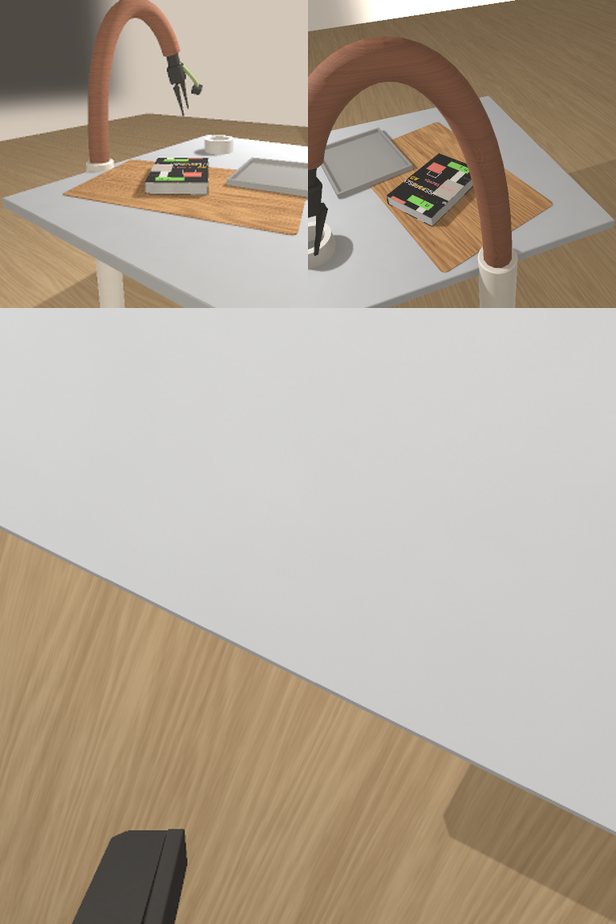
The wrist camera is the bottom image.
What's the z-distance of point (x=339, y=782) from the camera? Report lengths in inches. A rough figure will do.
39 in.

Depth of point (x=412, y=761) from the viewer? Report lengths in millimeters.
953 mm.

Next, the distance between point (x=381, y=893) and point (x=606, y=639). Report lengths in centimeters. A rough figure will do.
89 cm.

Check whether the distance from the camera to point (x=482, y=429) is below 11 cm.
No.

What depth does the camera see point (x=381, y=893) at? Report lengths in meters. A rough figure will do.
1.01 m.

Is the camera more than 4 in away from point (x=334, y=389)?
Yes.

